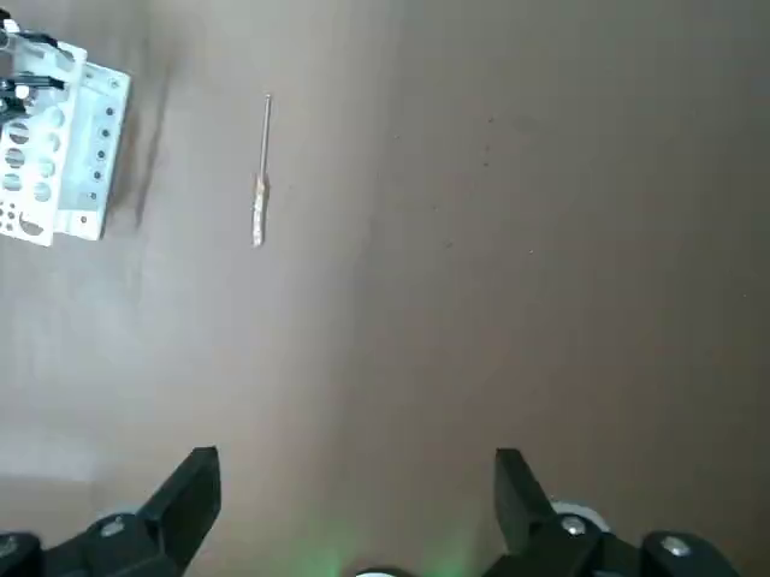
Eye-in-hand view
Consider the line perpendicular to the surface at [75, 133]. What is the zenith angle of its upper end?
79°
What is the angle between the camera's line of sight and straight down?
9°
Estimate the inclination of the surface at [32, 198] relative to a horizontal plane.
4°
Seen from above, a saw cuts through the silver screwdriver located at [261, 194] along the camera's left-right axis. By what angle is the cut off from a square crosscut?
3°
